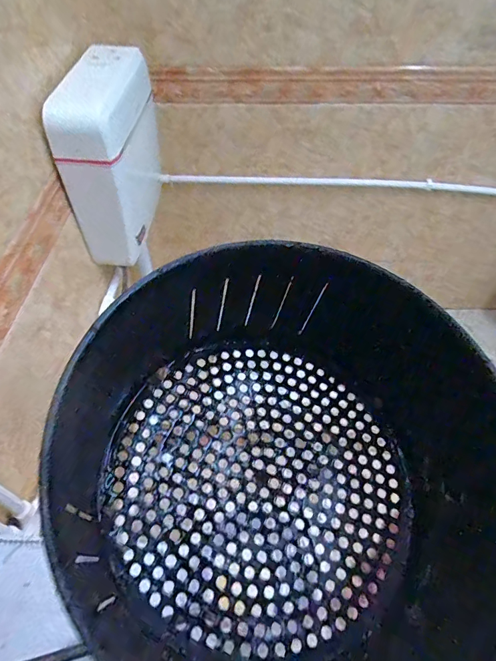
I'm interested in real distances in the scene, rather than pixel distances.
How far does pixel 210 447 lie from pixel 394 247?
4.354 feet

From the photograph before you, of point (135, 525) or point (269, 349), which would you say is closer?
point (135, 525)

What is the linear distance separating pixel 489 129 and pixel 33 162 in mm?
1105

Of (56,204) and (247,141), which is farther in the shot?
(247,141)

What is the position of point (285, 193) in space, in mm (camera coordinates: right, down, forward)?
(116, -423, 1298)

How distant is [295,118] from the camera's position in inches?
44.95

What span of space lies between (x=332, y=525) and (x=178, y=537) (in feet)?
0.28

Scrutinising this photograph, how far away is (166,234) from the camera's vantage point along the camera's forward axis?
1.42 metres

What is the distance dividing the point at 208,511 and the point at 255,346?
0.10 m

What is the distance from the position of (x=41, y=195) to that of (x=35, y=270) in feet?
0.47

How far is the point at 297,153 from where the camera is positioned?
3.957 ft

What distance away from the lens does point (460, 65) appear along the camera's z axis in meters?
1.00

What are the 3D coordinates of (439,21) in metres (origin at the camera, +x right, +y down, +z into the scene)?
(0.422, -0.682, 0.930)

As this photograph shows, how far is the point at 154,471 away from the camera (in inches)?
9.23

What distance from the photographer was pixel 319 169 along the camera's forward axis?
1235 mm

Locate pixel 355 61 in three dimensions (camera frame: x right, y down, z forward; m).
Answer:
(0.260, -0.649, 1.015)

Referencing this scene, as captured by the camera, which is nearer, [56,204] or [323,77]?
[56,204]

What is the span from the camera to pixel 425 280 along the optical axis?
1.52 metres

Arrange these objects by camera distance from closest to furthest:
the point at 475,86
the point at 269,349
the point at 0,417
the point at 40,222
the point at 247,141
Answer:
1. the point at 269,349
2. the point at 0,417
3. the point at 40,222
4. the point at 475,86
5. the point at 247,141

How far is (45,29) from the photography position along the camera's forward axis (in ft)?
2.47

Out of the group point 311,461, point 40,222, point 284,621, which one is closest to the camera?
point 284,621

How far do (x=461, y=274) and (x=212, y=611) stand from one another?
1.53m

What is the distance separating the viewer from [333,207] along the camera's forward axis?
1.32 m
